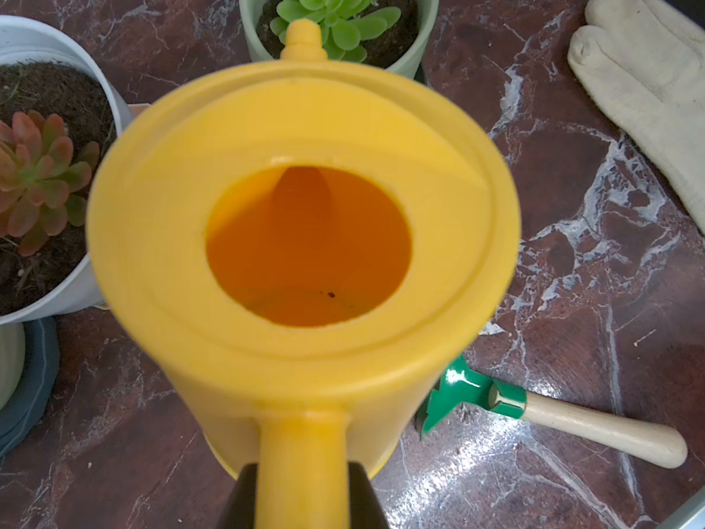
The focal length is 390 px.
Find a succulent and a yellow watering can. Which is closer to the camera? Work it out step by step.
Succulent: pixel (20, 202), depth ≈ 18.3 cm
Yellow watering can: pixel (227, 193), depth ≈ 8.5 cm
Comparison: 8.5 < 18.3
Closer: yellow watering can
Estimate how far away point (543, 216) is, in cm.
27.5
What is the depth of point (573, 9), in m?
0.29
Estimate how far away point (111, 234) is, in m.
0.08
